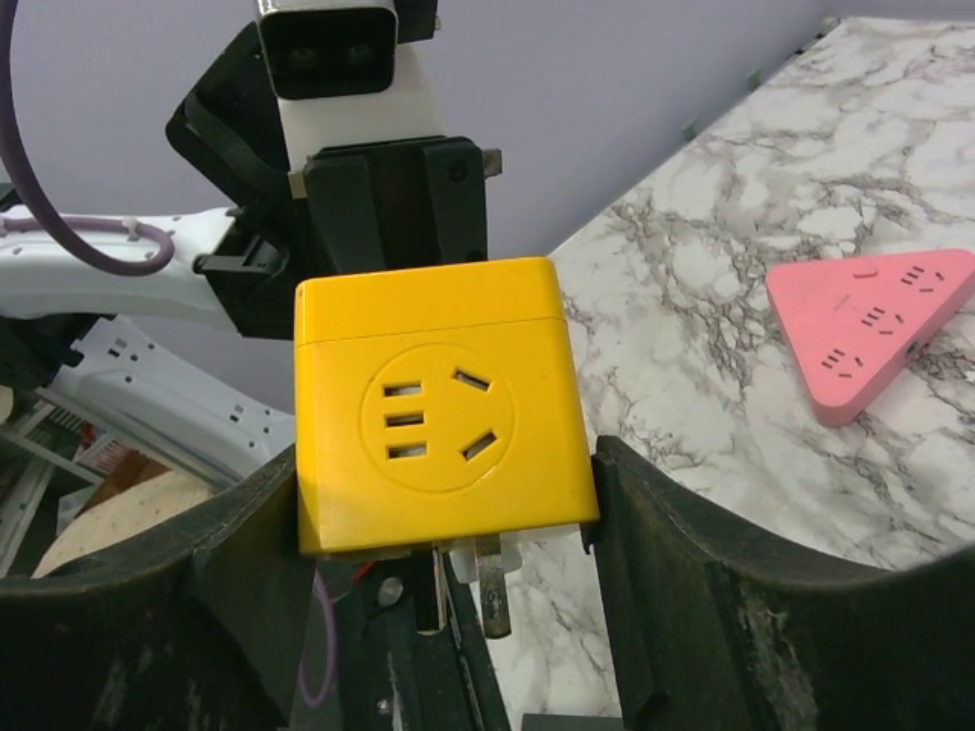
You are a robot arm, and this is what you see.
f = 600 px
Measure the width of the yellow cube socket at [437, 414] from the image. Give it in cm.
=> Maybe 5.6 centimeters.
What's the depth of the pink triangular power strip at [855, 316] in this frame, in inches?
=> About 16.8 inches.
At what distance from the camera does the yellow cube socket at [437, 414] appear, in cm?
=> The yellow cube socket at [437, 414] sits about 11.8 centimeters away.
